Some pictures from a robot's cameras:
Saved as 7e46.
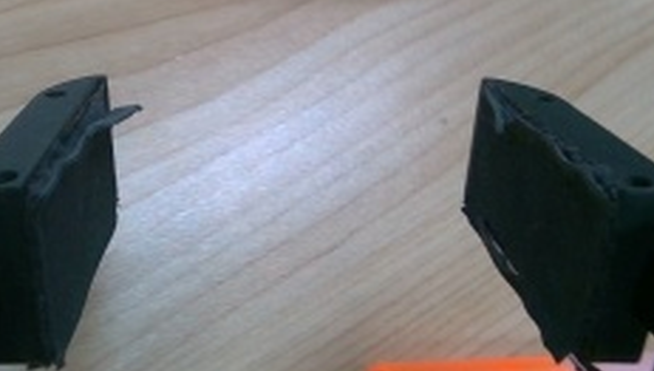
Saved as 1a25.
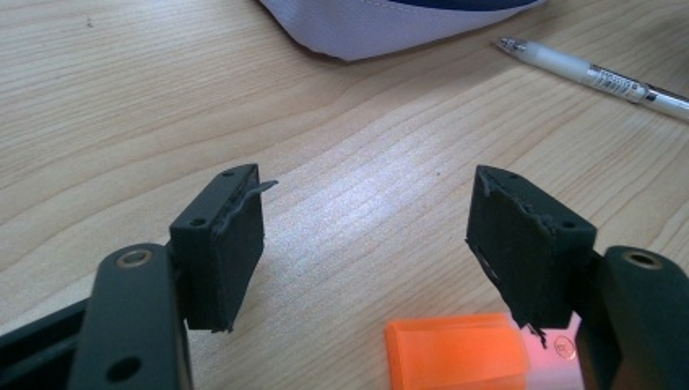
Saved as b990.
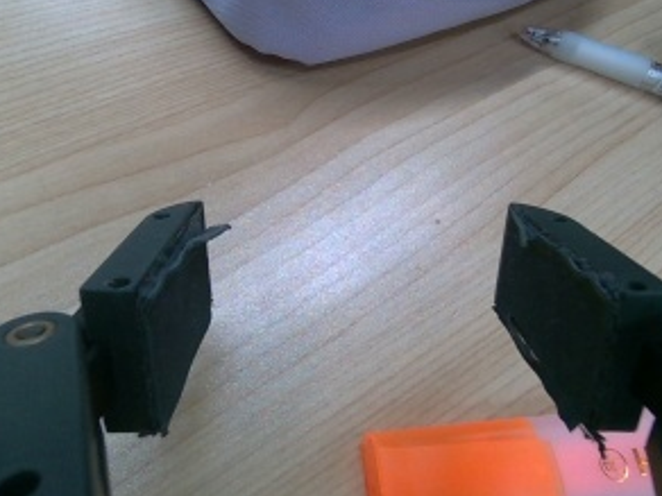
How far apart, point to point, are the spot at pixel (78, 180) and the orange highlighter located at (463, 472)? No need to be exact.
around 12 cm
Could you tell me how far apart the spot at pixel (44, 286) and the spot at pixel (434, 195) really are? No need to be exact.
around 12 cm
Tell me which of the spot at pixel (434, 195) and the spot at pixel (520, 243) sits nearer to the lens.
the spot at pixel (520, 243)
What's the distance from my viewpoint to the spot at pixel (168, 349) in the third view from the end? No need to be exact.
around 12 cm
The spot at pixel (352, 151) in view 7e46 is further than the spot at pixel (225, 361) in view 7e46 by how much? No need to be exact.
around 3 cm
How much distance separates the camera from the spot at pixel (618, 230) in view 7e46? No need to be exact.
around 8 cm
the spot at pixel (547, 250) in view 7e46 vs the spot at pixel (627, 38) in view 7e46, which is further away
the spot at pixel (627, 38) in view 7e46
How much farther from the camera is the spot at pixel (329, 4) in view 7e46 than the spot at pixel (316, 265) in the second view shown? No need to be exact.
4 cm
